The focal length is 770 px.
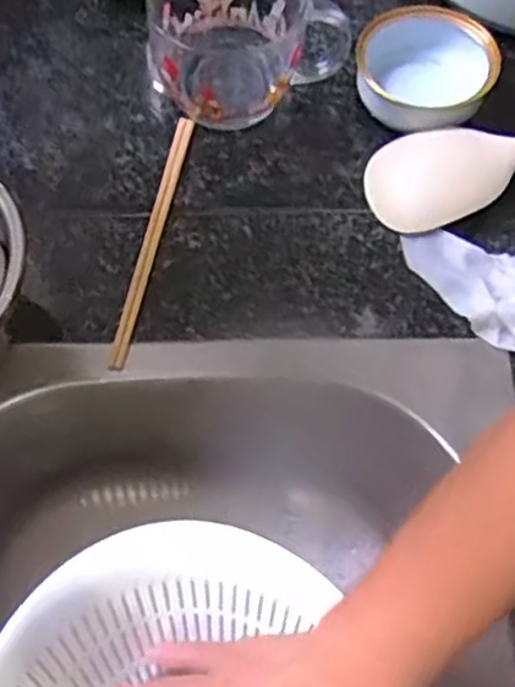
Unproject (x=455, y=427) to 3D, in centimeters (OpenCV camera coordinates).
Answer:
(11.9, 5.1, 47.0)

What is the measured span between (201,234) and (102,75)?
0.574 feet

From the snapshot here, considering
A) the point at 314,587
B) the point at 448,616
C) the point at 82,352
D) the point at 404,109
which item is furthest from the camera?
the point at 404,109

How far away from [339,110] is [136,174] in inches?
6.36

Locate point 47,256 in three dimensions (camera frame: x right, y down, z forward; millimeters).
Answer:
(-147, -60, 535)

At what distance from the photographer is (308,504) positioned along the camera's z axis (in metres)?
0.585

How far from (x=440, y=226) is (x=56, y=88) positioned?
310mm

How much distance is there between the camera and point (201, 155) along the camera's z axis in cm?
57.1

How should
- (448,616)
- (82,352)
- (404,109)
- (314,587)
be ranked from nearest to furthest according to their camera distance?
1. (448,616)
2. (314,587)
3. (82,352)
4. (404,109)

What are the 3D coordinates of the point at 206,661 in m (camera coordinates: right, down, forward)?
(-0.031, 0.190, 0.447)

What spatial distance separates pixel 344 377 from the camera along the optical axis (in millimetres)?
486

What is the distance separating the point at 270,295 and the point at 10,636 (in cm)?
26.5

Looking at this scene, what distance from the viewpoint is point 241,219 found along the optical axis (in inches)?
21.52

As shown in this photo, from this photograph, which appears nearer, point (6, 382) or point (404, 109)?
point (6, 382)

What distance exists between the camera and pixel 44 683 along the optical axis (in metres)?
0.433

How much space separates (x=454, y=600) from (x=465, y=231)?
0.935 ft

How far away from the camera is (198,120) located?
583 millimetres

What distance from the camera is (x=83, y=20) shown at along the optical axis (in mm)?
636

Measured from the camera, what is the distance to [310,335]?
1.634 ft

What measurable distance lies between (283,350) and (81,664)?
9.06 inches

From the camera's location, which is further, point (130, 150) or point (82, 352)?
point (130, 150)

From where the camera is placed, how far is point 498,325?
19.66 inches

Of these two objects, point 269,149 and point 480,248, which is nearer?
point 480,248
